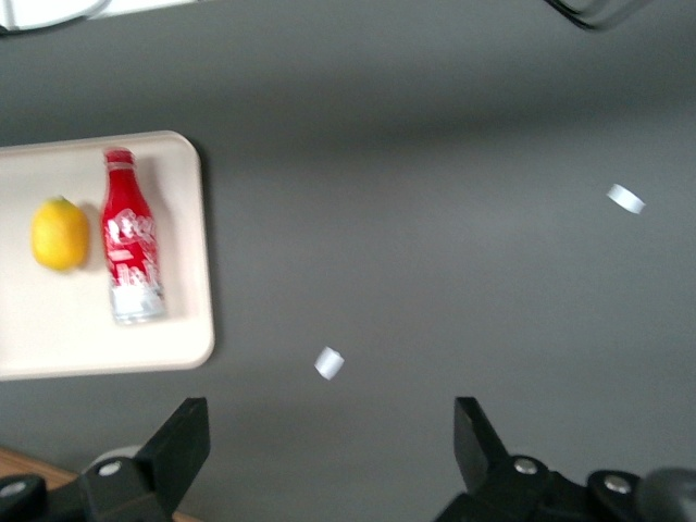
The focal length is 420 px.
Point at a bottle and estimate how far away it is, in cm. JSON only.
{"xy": [128, 238], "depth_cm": 44.3}
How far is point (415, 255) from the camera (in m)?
0.471
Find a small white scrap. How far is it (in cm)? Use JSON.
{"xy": [622, 196], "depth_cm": 46.2}
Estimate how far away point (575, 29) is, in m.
0.467
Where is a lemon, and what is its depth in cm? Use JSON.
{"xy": [59, 225], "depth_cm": 44.1}
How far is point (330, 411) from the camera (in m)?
0.472
